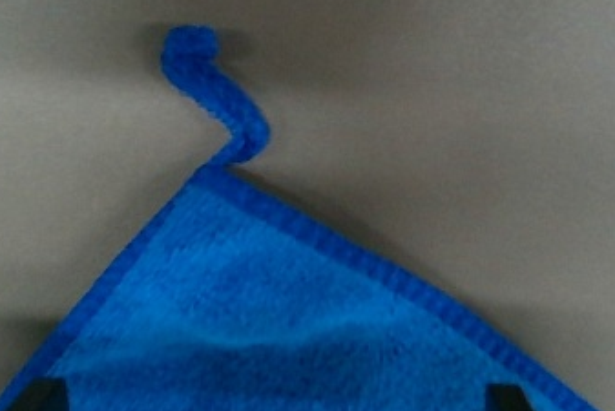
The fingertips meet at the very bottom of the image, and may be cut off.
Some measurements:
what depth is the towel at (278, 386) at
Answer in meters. 0.165 m
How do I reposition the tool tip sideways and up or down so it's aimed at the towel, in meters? 0.001 m to the left, 0.002 m up
